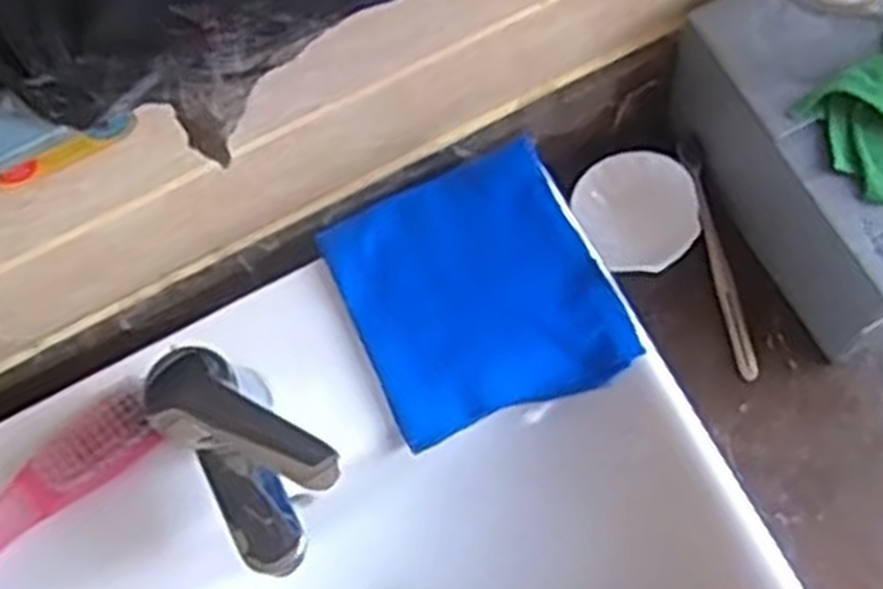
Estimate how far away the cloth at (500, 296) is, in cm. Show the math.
Edges: (435, 176), (538, 403)
True size ≈ 14.8 cm
Size in the image = sqrt((538 - 435)^2 + (403 - 176)^2) = 249 px
Focal length ≈ 1060 px
Distance from the camera = focal length * true size / size in the image = 1060 * 14.8 / 249 = 63.0 cm
